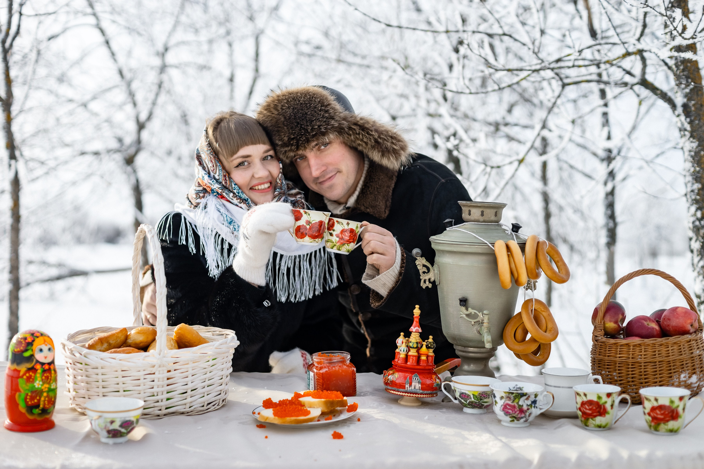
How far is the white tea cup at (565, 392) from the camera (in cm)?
185.2
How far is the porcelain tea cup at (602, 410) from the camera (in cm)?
168.7
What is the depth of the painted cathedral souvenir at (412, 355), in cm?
192.5
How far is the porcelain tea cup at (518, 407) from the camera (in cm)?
176.1
